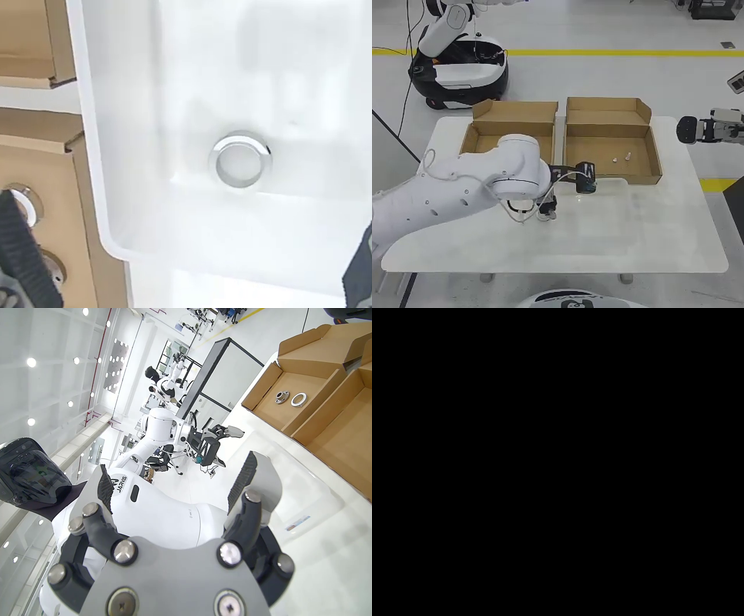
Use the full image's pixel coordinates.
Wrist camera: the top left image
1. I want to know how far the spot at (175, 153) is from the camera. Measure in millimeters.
roughly 294 mm
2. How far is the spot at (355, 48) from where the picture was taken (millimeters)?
roughly 231 mm
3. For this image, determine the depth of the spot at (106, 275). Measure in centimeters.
roughly 31.2 cm
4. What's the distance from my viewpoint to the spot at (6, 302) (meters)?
roughly 0.071 m
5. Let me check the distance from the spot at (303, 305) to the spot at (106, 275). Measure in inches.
roughly 7.7 in
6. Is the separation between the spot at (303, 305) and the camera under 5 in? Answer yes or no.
no
